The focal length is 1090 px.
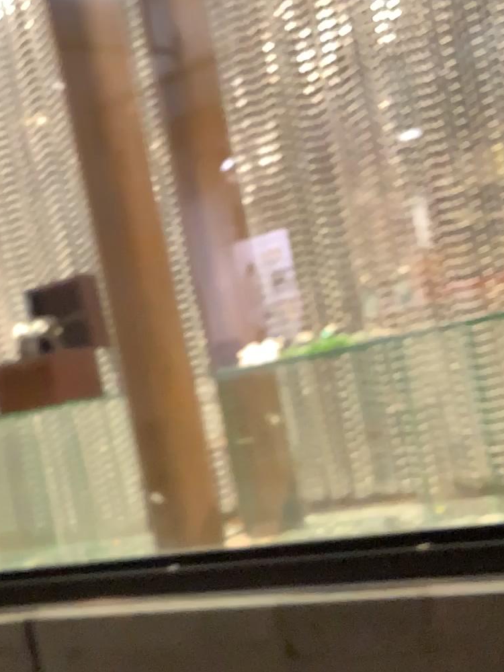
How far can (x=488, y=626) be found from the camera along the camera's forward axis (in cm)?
131

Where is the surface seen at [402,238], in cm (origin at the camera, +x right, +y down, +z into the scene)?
(27, -17, 201)

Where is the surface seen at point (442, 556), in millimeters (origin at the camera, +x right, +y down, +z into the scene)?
(247, 286, 1407)

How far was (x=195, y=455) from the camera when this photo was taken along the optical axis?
1.73 metres

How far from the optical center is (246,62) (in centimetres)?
211

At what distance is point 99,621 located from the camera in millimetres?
1617

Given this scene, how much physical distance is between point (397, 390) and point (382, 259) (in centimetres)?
24

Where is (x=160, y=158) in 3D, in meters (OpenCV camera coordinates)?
(-0.15, -0.29, 1.79)

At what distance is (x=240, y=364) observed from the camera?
1.91 metres

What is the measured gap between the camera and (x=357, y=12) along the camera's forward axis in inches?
79.4

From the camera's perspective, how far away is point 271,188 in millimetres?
2144

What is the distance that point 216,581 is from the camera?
1546 millimetres

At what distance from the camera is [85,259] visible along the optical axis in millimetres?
2331
